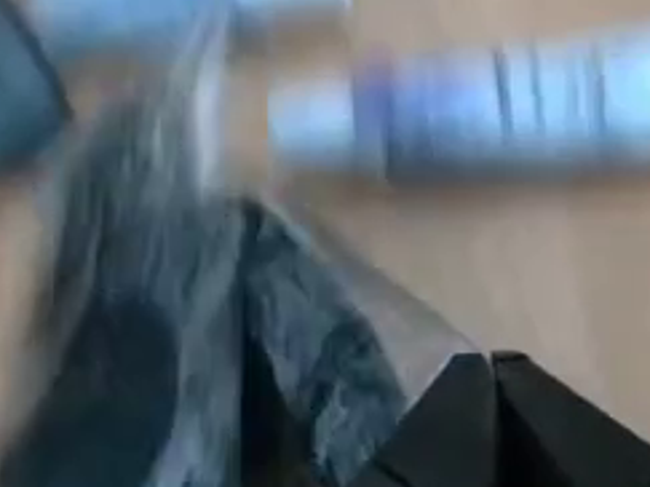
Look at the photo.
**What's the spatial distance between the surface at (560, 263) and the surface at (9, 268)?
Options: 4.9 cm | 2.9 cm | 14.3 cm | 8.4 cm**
14.3 cm

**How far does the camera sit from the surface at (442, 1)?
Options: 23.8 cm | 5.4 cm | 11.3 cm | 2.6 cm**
23.8 cm

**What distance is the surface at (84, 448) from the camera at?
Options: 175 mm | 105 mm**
175 mm

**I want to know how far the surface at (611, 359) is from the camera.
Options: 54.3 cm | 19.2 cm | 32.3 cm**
19.2 cm

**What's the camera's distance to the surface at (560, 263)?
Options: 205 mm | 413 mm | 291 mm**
205 mm

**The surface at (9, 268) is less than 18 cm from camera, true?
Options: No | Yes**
No

